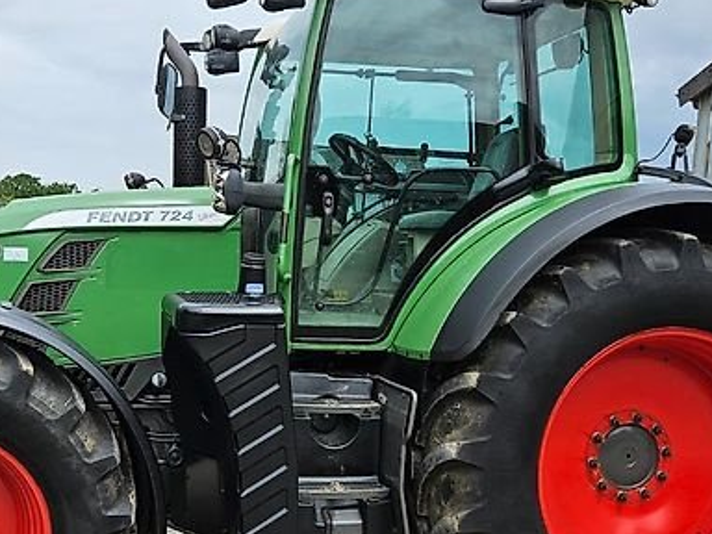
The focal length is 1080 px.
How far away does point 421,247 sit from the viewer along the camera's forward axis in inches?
157

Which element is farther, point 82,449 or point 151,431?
point 151,431

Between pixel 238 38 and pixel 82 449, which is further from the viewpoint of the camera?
pixel 238 38

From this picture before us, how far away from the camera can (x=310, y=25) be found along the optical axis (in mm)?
3853

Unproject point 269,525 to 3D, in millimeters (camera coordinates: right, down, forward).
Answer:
(-278, 830, 3458)

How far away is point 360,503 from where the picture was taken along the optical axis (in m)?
3.67

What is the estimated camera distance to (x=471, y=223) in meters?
4.02

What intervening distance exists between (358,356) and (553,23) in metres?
1.43

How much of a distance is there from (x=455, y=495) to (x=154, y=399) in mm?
1198

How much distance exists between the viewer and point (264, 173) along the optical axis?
13.5ft

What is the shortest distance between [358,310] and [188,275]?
64cm

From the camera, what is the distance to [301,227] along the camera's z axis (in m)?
3.81

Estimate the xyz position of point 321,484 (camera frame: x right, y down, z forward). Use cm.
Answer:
(-12, 74, 369)

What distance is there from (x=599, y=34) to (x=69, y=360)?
229 centimetres

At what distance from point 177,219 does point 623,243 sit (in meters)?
1.57

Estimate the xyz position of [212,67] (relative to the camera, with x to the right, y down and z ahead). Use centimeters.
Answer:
(-60, -83, 450)

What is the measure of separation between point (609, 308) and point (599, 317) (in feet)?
0.14

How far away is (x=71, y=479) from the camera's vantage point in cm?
317

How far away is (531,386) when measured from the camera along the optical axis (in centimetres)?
351

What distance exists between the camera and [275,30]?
180 inches

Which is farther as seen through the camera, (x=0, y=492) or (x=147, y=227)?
(x=147, y=227)
